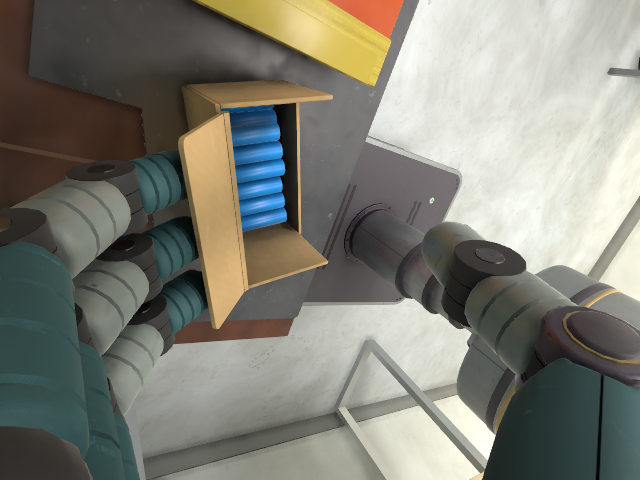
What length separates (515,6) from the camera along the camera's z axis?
1.363 meters

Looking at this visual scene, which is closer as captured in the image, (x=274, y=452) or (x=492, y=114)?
(x=492, y=114)

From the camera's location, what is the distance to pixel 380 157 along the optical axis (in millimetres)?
997

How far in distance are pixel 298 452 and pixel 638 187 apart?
3.181 meters

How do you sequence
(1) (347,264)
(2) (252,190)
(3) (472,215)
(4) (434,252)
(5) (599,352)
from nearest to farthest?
(5) (599,352) → (4) (434,252) → (2) (252,190) → (1) (347,264) → (3) (472,215)

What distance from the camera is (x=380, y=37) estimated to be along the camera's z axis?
10.52 inches

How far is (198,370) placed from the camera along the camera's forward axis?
1381mm

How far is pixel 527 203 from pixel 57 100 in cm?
229.6

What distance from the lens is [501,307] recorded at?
0.141 meters

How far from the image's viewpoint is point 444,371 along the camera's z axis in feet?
8.329

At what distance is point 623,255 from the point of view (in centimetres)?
297.6

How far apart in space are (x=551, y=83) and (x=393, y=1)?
1.846 metres

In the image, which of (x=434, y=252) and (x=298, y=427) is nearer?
(x=434, y=252)

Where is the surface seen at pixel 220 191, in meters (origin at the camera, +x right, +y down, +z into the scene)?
(-0.055, -0.027, 0.198)

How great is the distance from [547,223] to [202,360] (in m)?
2.209

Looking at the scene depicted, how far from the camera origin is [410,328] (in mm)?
2038

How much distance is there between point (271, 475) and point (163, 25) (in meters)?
1.782

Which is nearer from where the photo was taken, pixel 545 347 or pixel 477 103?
pixel 545 347

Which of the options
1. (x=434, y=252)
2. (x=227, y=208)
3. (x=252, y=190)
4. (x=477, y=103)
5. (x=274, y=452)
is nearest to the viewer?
(x=434, y=252)

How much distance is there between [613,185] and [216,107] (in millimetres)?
3224

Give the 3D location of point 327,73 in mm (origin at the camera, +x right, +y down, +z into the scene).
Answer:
(6, -142, 307)

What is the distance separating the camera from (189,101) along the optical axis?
24.5 cm

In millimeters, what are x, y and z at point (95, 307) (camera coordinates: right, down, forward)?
(-84, 25, 134)
